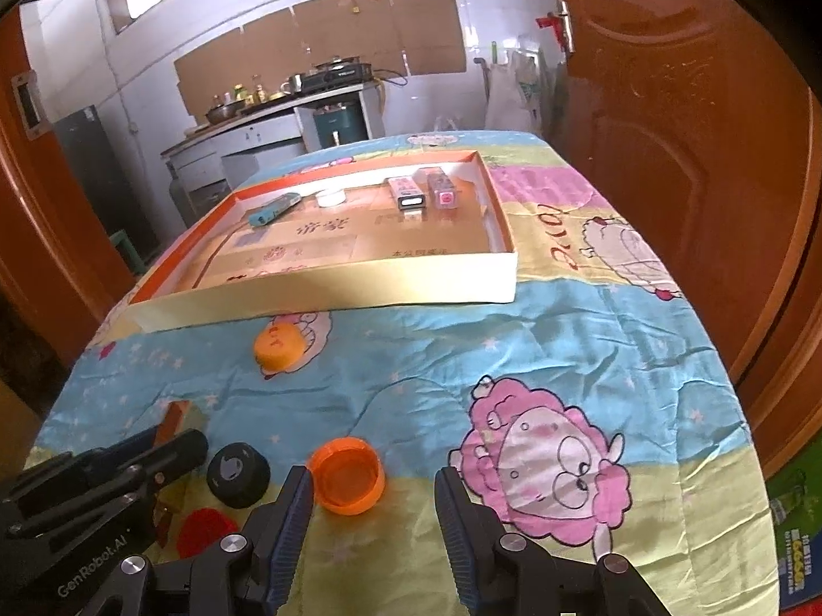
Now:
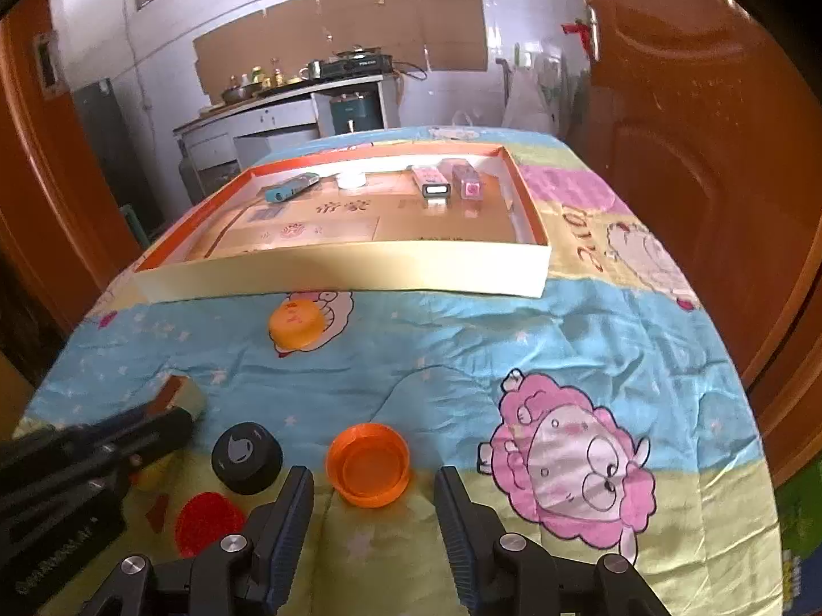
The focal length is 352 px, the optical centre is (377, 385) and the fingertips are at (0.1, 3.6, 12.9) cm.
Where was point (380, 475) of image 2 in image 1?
[357, 484]
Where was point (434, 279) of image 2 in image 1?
[407, 293]
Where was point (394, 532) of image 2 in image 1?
[371, 537]
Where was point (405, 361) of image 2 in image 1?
[379, 376]
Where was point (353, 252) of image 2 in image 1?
[329, 274]
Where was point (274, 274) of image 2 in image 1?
[258, 299]
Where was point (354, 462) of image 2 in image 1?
[333, 474]
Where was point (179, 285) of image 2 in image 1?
[171, 314]
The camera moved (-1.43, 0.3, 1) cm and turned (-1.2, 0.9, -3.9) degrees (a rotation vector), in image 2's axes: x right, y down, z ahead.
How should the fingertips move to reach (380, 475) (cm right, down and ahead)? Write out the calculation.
In image 1: (357, 484)
Lens distortion: small
Corrected for the turn = (357, 484) rotated by (1.2, -0.9, 3.9) degrees = (345, 474)
Shift in x = 345 − 380 = -35 px
Pixels from centre = 345 − 377 = -32 px
Depth = (focal length × move right − pixels from centre × move ahead) ÷ shift = (352 × (-1.43) − (-32) × 1) ÷ (-35) = (-503.36 − (-32)) ÷ (-35) = -471.36 ÷ (-35) = 13.5 cm
Right of the camera = (x − centre x) × depth ÷ focal length = (380 − 377) × 13.5 ÷ 352 = 0.1 cm
Down from the camera = (y − centre y) × depth ÷ focal length = (475 − 385) × 13.5 ÷ 352 = 3.5 cm
Offset = (right, down, depth) − fingertips = (0.1, 3.5, 13.5) − (0.1, 3.6, 12.9) = (0.0, -0.1, 0.6) cm
Between the fingers? maybe
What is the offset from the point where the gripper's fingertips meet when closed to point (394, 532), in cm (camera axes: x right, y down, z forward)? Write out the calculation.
In image 1: (371, 537)
Lens distortion: too large to triangulate
Depth ≈ 11.7 cm
Right of the camera ≈ 0.6 cm
Down from the camera ≈ 5.2 cm
Offset = (right, down, depth) − fingertips = (0.6, 5.2, 11.7) − (0.1, 3.6, 12.9) = (0.5, 1.6, -1.2) cm
Between the fingers? maybe
